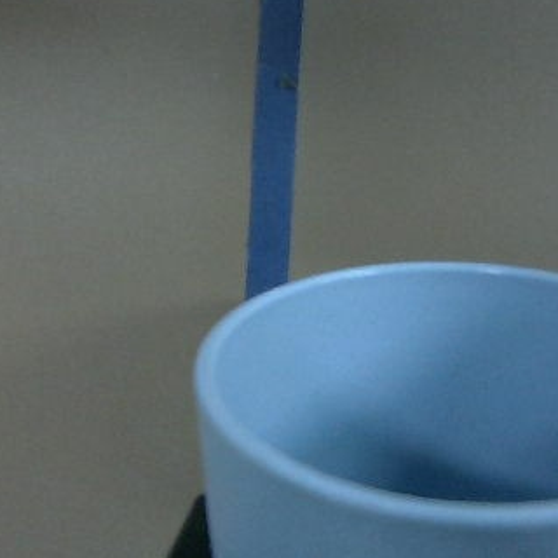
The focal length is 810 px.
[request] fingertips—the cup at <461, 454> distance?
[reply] About 1.5 cm straight-line.
